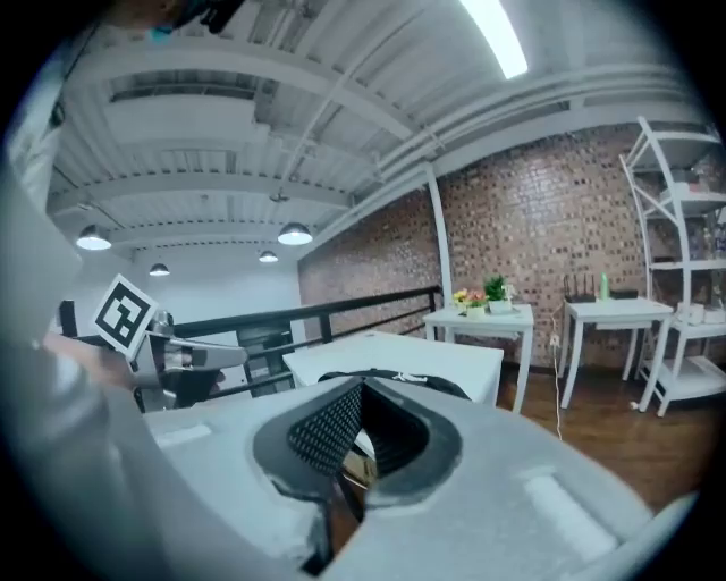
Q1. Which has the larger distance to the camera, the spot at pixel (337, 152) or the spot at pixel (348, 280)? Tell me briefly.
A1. the spot at pixel (348, 280)

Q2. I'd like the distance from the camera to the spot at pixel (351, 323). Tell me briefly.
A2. About 373 centimeters.

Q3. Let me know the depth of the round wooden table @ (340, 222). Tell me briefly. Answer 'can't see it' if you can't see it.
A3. can't see it

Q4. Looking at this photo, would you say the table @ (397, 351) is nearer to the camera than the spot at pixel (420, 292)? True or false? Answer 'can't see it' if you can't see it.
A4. True.

